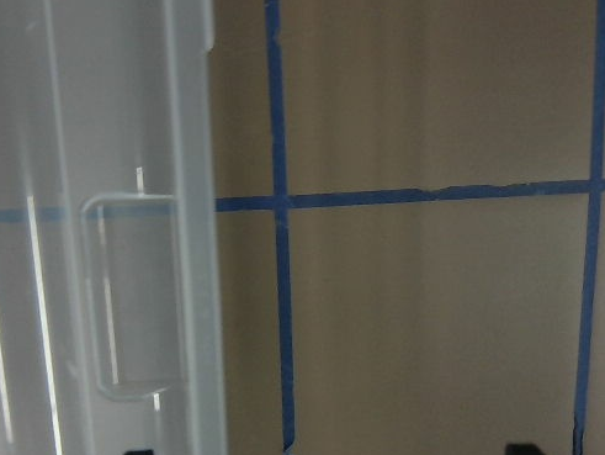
sensor-to-point (314, 131) distance ... 41.1 cm
point (349, 159) depth from viewpoint ... 41.6 cm
straight-line distance point (593, 205) to point (382, 131) ... 17.2 cm
depth reading for point (382, 131) ... 41.5 cm
depth reading for point (555, 342) ... 45.3 cm
distance from point (349, 159) to point (381, 83) ... 5.8 cm
distance between point (555, 342) and point (314, 131) ... 25.3 cm
viewer distance to point (593, 205) ... 43.7 cm
